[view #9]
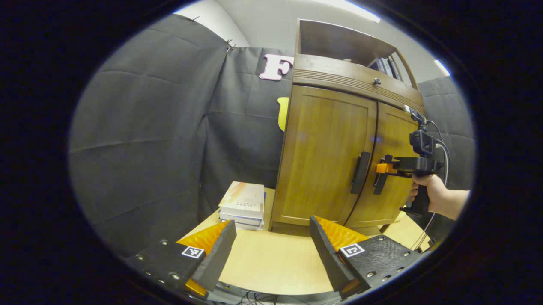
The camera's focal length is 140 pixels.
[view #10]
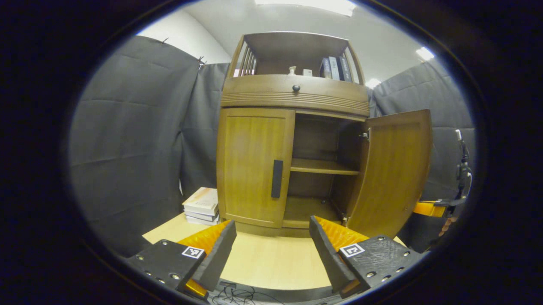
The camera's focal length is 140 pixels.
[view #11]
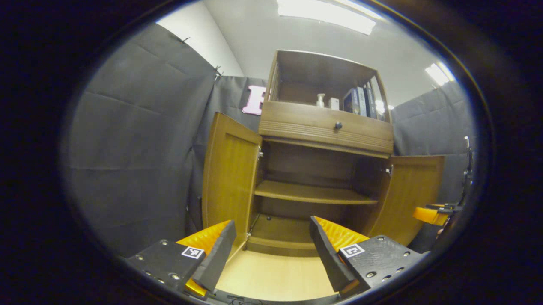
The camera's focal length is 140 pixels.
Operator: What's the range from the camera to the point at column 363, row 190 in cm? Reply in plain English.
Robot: In this image, the depth of the point at column 363, row 190 is roughly 60.3 centimeters.
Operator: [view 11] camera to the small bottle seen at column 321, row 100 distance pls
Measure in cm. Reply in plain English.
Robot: The small bottle seen at column 321, row 100 is at a depth of 72.3 centimeters.
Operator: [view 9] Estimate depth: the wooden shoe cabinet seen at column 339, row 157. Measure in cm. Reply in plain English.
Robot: The wooden shoe cabinet seen at column 339, row 157 sits 35.4 centimeters from the camera.
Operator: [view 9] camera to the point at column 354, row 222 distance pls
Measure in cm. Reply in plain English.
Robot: The point at column 354, row 222 appears at a camera distance of 37.0 centimeters.
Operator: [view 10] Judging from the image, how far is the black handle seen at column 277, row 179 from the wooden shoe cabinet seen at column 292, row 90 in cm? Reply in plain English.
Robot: The straight-line distance between the black handle seen at column 277, row 179 and the wooden shoe cabinet seen at column 292, row 90 is 36.8 centimeters.
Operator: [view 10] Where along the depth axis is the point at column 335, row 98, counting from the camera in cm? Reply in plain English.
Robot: Along the camera's viewing axis, the point at column 335, row 98 is 42.7 centimeters out.
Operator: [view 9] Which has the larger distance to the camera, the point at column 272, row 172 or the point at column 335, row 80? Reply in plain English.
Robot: Between the point at column 272, row 172 and the point at column 335, row 80, the more distant from the lens is the point at column 272, row 172.
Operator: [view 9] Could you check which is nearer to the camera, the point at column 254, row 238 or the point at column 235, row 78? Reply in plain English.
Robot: Measured from the camera, the closer of the point at column 254, row 238 and the point at column 235, row 78 is the point at column 254, row 238.
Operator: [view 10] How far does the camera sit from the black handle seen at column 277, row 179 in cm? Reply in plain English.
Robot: In camera coordinates, the black handle seen at column 277, row 179 has a depth of 46.7 centimeters.
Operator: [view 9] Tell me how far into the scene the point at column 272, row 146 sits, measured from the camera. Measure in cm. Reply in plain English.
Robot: The camera is separated from the point at column 272, row 146 by 83.0 centimeters.
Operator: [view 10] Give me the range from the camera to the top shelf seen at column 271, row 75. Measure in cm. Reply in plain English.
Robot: Relative to the camera, the top shelf seen at column 271, row 75 sits at a depth of 46.4 centimeters.
